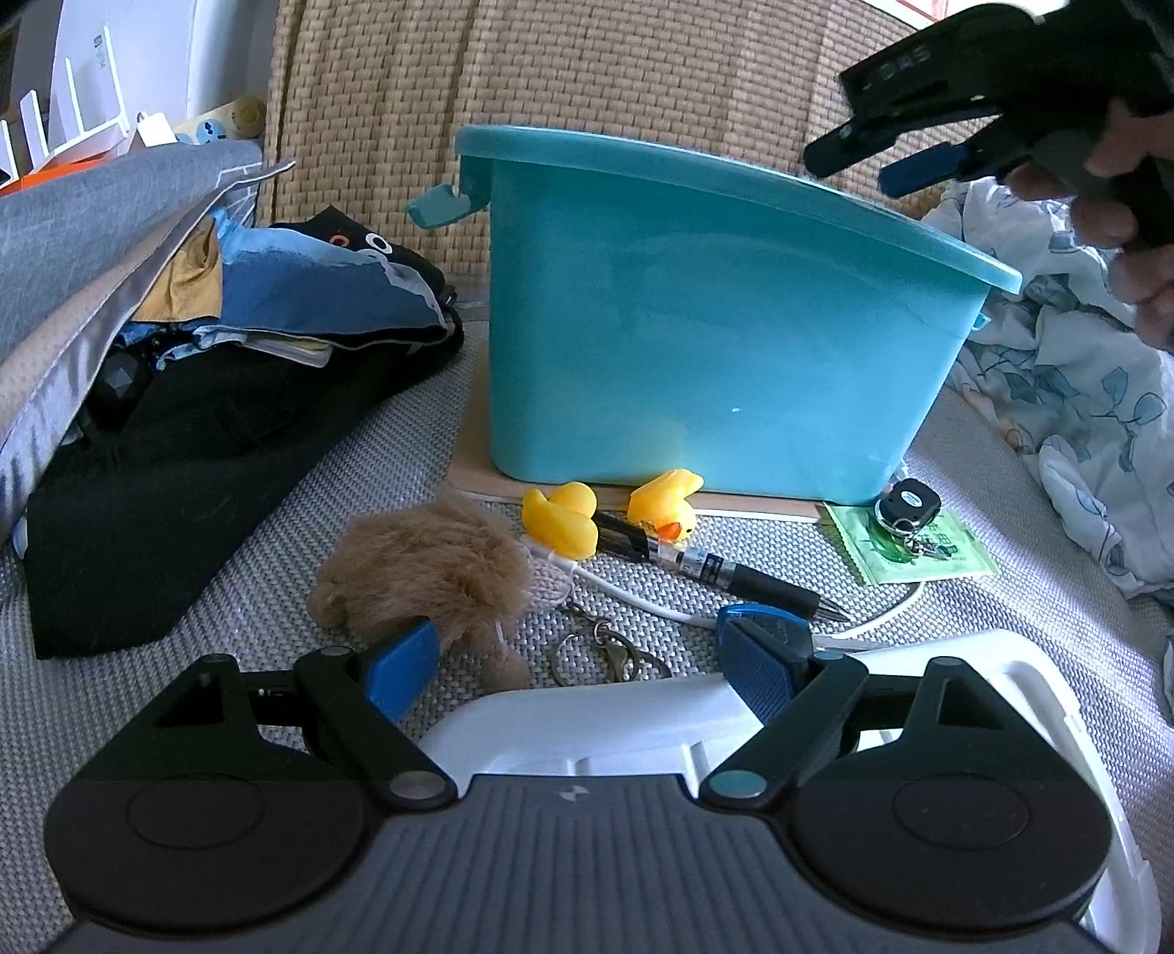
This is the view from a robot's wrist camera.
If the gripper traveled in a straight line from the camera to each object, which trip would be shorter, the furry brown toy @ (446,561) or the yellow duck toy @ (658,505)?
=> The furry brown toy
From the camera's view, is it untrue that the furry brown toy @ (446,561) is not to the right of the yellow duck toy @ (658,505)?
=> No
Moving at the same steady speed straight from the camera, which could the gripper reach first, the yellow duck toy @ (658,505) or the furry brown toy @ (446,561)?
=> The furry brown toy
